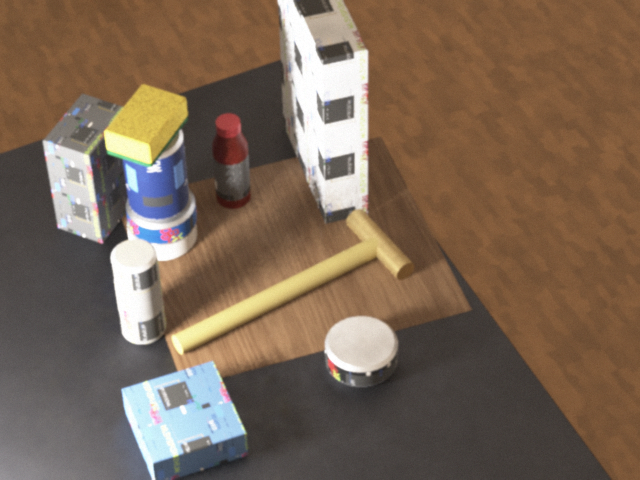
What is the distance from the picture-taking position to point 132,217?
7.380 feet

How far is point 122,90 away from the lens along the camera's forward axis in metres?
3.576

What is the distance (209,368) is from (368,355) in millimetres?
184

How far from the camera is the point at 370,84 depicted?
11.729 ft

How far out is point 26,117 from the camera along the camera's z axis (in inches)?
138.93

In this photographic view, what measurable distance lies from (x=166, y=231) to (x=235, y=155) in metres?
0.132

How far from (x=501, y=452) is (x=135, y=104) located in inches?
23.06

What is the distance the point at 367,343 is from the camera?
214.9 centimetres

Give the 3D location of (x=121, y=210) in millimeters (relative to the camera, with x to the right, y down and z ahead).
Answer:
(-251, -37, 2335)

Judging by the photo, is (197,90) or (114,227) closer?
(114,227)

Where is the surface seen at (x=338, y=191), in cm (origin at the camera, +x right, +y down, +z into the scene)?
(2.3, -6.0, 229.3)

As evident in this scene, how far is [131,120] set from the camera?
2.150 meters

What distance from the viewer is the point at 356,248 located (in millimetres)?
2265

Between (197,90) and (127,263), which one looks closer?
(127,263)

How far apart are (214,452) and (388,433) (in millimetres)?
201

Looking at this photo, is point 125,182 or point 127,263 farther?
point 125,182

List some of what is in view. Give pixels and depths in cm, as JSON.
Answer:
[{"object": "sponge", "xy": [146, 125], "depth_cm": 214.4}, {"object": "box", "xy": [86, 170], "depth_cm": 222.4}]

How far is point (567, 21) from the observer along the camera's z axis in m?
3.692
